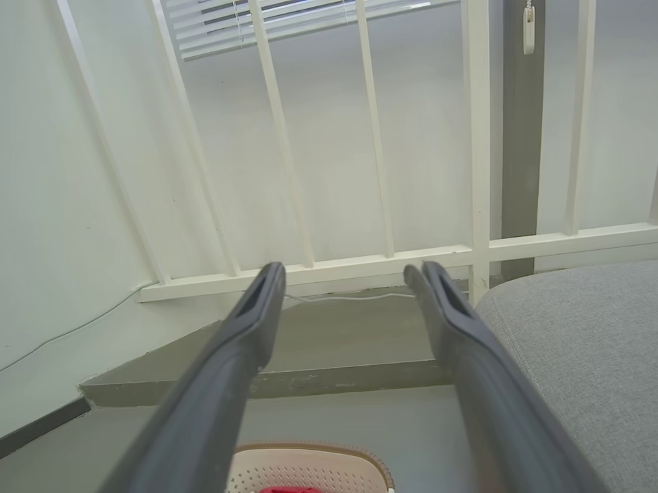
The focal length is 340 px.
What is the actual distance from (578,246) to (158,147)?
3.346 ft

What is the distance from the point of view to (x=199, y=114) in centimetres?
94.8

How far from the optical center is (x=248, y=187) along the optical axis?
39.80 inches

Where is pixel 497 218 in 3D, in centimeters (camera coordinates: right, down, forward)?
(50.1, -8.4, 97.7)

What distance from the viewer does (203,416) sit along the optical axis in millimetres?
62

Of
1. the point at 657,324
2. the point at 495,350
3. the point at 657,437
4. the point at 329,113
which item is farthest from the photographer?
the point at 329,113

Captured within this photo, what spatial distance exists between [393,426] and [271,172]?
28.47 inches

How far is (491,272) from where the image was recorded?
34.16 inches

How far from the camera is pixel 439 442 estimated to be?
1.997 ft

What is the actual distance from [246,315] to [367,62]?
26.45 inches

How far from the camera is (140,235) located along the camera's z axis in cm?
85.5

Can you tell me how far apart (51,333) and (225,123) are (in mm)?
679

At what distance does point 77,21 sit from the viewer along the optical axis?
71.9cm

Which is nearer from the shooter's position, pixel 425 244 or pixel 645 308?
pixel 645 308

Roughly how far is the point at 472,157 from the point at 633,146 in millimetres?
516

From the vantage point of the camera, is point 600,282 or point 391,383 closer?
point 600,282

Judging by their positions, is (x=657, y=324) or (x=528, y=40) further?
(x=528, y=40)

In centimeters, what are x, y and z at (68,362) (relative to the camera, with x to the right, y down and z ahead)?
(-64.2, 28.7, 83.2)

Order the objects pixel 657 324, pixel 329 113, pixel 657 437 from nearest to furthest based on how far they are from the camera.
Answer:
pixel 657 437
pixel 657 324
pixel 329 113

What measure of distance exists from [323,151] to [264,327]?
3.048 ft

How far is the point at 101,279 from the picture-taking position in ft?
2.761

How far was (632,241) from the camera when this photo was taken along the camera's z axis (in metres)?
0.688

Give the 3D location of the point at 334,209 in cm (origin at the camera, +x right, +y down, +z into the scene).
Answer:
(2.0, -11.1, 102.7)
